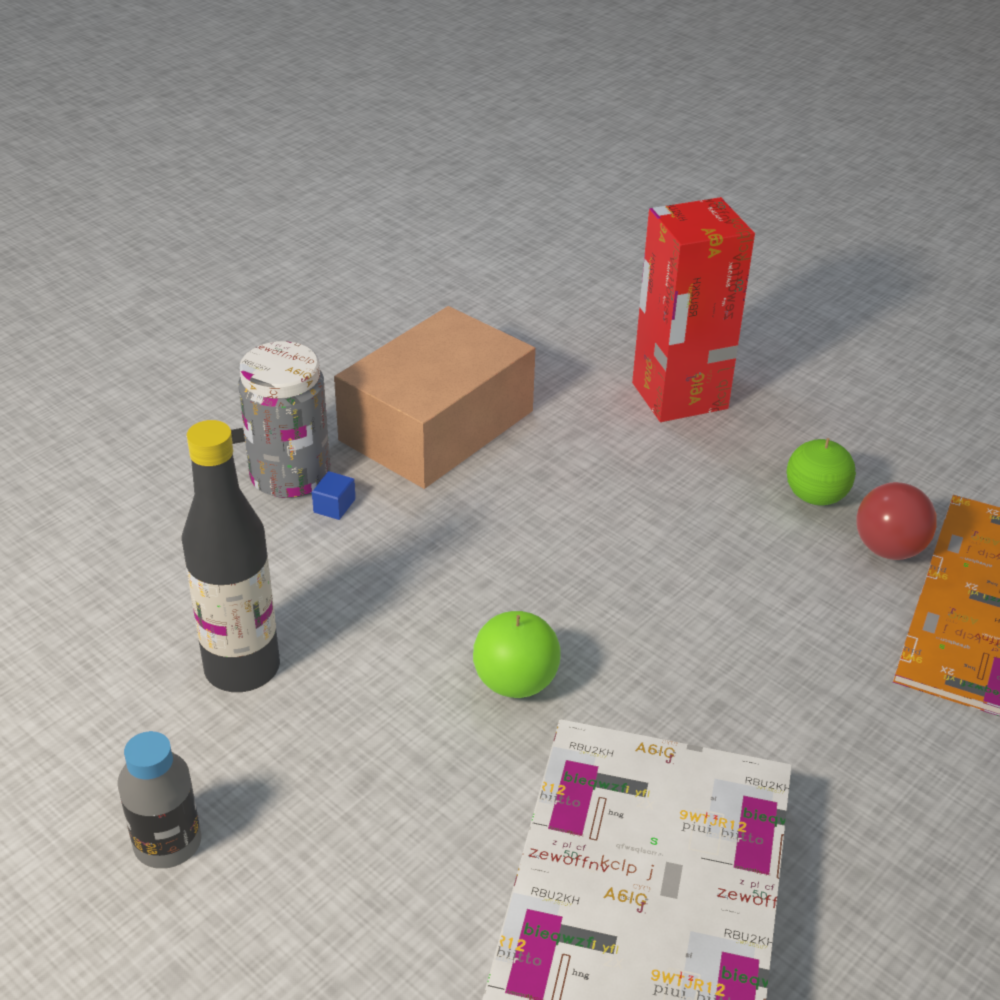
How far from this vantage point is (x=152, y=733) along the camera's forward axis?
0.95m

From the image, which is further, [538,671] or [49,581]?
[49,581]

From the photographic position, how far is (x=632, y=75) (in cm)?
199.2

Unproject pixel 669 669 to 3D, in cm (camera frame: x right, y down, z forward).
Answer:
(13.5, 13.5, 113.3)

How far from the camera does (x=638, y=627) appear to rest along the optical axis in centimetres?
116.8

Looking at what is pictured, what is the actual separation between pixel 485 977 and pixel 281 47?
150.4 cm

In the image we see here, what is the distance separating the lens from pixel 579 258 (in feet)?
5.29

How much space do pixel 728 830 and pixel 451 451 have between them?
0.47 m

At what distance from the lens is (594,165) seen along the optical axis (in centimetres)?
178.5

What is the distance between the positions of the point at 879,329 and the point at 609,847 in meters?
0.77

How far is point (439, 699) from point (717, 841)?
251 mm

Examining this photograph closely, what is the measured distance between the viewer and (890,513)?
1195 mm

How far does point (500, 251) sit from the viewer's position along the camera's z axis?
1621 mm

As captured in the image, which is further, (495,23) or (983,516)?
(495,23)

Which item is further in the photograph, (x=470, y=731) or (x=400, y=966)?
(x=470, y=731)

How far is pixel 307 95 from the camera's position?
1.92 meters

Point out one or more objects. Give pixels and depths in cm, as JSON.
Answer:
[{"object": "block", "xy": [333, 495], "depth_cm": 124.8}, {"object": "ball", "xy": [896, 520], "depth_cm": 119.3}]

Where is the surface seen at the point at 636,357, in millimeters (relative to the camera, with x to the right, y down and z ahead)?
(135, -140, 1404)
